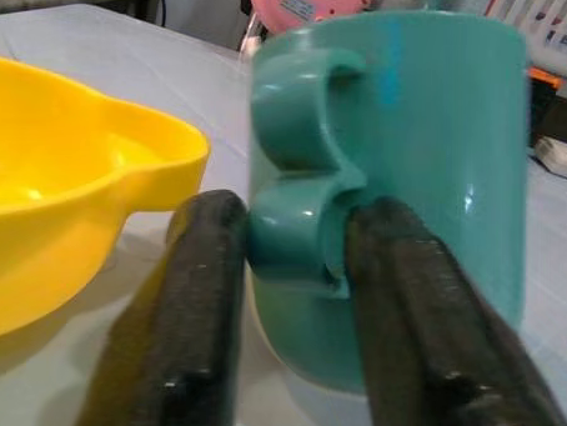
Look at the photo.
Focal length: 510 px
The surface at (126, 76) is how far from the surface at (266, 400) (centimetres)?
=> Approx. 30.4 centimetres.
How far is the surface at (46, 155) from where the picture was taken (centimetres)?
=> Approx. 18.8 centimetres.
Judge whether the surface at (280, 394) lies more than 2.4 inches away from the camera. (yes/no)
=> Yes.
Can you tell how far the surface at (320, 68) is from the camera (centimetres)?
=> Approx. 10.0 centimetres.
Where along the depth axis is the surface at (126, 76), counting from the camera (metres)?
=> Approx. 0.379 metres.
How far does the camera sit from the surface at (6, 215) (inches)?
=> Approx. 3.7 inches.
